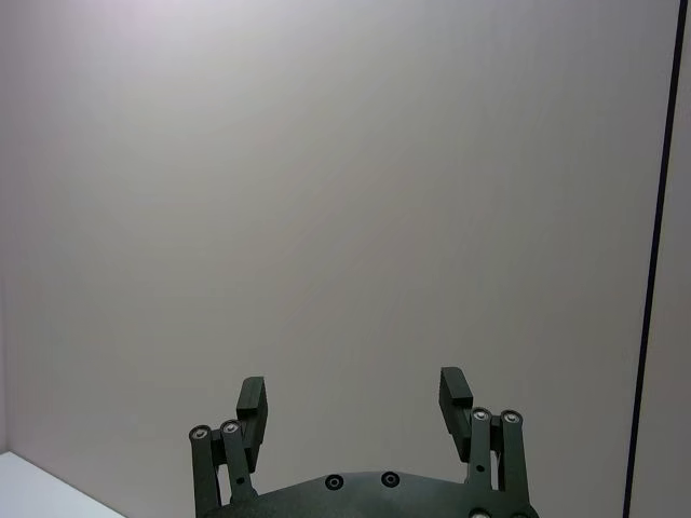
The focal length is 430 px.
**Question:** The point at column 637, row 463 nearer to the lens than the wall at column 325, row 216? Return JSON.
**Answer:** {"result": true}

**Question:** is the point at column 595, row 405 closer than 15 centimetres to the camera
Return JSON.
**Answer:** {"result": false}

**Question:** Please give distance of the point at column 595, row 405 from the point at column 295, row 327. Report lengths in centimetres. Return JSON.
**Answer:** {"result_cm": 28.2}

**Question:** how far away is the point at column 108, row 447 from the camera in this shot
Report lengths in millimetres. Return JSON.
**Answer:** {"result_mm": 659}

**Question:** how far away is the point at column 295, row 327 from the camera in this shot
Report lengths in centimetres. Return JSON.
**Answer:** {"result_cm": 45.7}

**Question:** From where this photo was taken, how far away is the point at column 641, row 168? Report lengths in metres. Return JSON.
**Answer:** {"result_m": 0.290}

